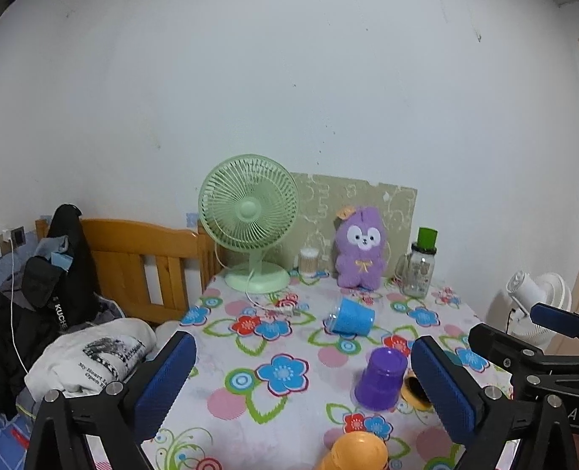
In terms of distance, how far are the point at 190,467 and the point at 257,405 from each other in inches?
5.24

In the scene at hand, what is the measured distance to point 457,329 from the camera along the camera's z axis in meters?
0.48

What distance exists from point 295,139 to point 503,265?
875 millimetres

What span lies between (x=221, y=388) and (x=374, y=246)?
51.0 centimetres

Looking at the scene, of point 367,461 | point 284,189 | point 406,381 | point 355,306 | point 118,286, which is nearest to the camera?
point 367,461

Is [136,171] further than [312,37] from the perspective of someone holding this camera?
Yes

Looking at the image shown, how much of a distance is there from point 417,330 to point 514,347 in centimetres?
45.3

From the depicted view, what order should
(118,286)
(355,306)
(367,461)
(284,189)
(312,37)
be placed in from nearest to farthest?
(367,461) < (355,306) < (284,189) < (312,37) < (118,286)

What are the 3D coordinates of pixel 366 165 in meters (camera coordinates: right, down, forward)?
(0.217, -0.200, 0.699)

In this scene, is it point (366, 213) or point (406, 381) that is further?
point (366, 213)

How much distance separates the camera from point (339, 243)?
699 millimetres

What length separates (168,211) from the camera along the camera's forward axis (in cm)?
76.3

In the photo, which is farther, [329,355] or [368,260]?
[368,260]

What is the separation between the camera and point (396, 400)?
0.29 meters

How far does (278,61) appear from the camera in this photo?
63.2 centimetres

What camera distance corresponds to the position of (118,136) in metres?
0.70

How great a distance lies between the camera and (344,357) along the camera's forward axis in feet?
1.33

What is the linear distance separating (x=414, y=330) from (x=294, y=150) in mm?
553

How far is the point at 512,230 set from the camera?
0.70 m

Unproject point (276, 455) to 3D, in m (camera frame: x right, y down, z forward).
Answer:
(-0.019, 0.254, 0.220)

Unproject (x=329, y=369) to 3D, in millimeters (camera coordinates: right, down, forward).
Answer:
(64, 218, 377)

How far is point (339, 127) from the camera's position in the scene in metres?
0.68

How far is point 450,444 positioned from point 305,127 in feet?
2.51
